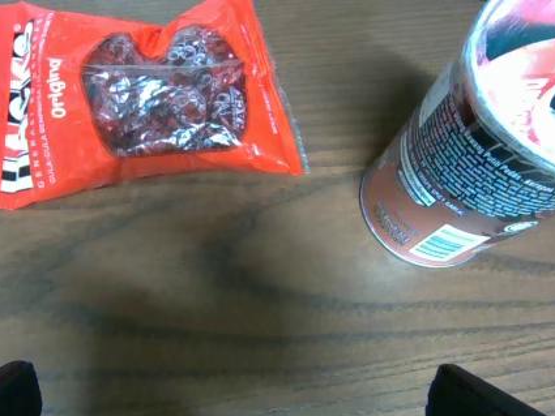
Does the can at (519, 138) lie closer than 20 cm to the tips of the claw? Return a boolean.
true
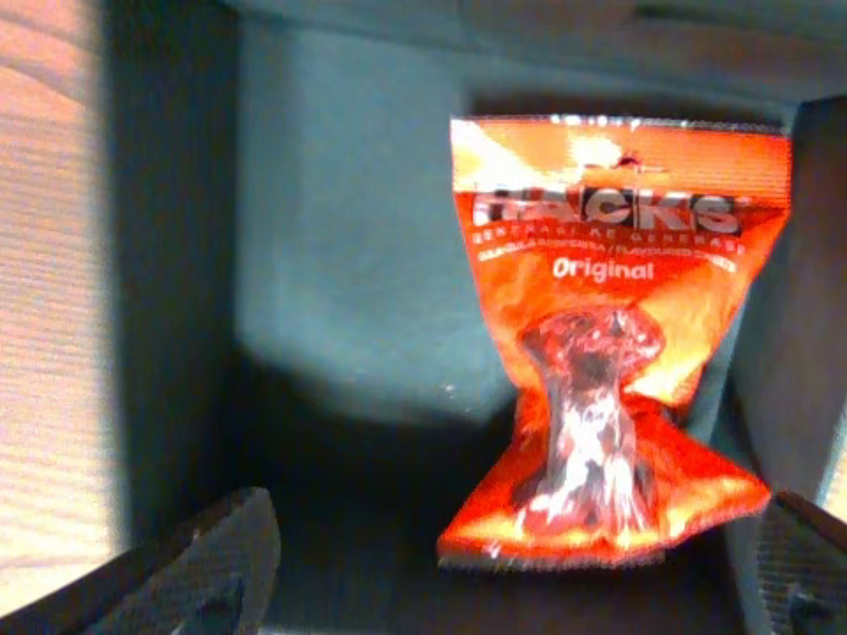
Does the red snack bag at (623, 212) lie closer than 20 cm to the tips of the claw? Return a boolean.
true
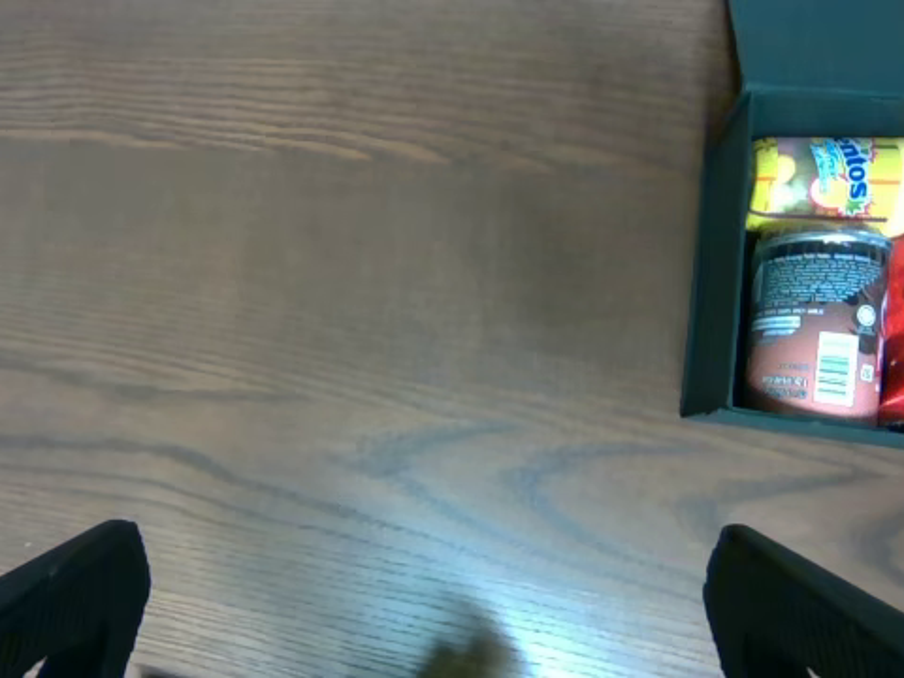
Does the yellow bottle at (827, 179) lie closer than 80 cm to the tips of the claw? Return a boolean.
true
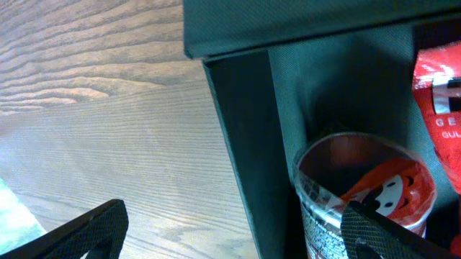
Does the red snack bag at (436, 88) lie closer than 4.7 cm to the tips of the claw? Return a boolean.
false
